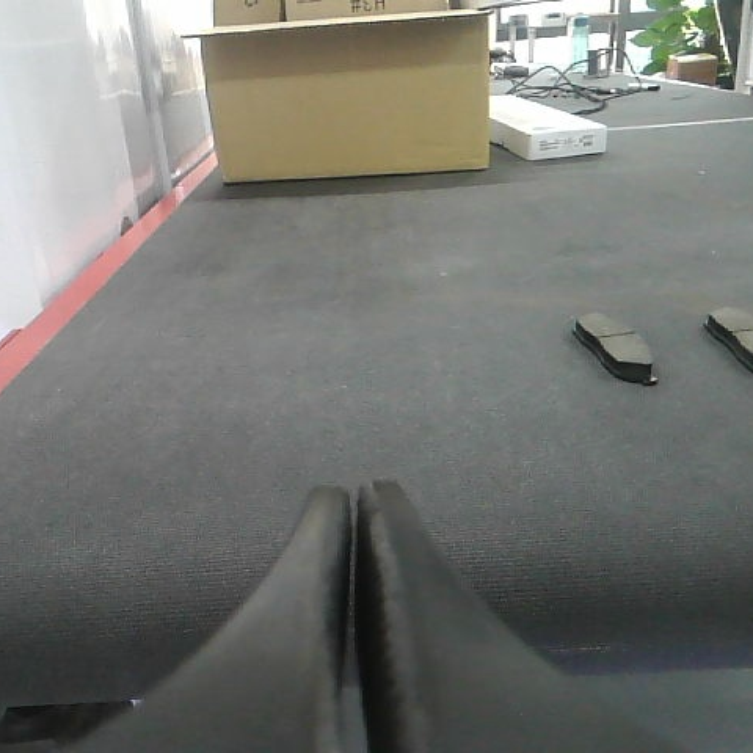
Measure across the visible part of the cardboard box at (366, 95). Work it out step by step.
Physical span: about 44.8 cm
Edges: (210, 105), (489, 88)
Span in pixels = sqrt((489 - 210)^2 + (105 - 88)^2) = 280 px
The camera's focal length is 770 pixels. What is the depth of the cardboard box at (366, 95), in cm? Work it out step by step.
Depth = focal length * physical span / span in pixels = 770 * 44.8 / 280 = 123.2 cm
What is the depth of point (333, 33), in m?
1.214
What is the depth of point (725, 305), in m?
0.668
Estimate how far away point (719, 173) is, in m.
1.157
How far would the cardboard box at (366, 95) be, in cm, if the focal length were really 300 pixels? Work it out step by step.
Depth = focal length * physical span / span in pixels = 300 * 44.8 / 280 = 48.0 cm
